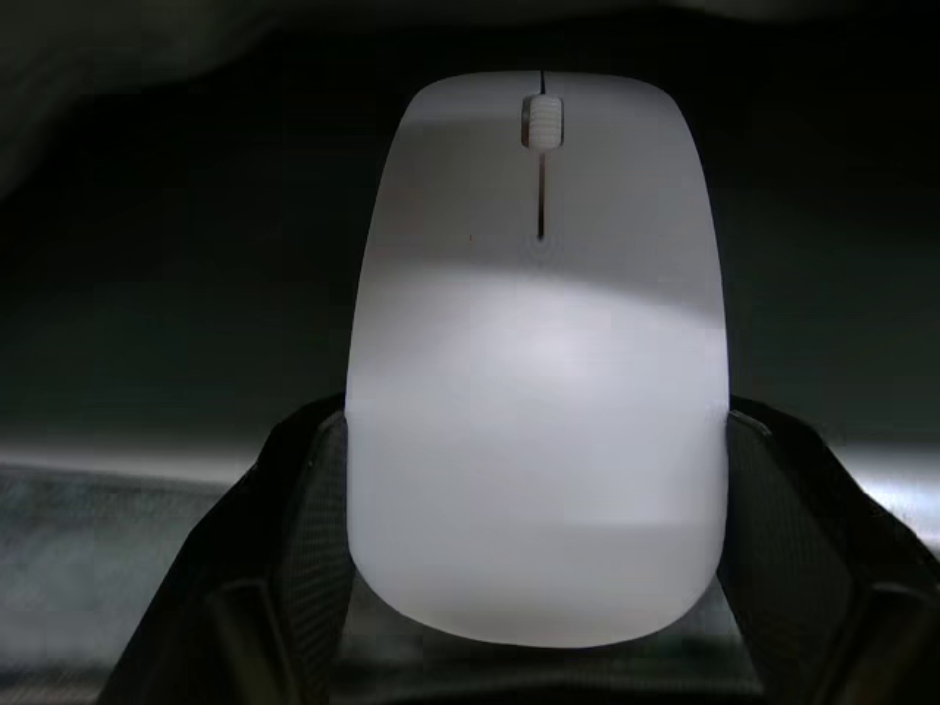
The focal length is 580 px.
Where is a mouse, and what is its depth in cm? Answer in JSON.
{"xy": [536, 375], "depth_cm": 7.6}
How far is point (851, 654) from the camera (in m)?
0.056
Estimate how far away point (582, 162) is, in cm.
9.0
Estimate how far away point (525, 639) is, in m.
0.078
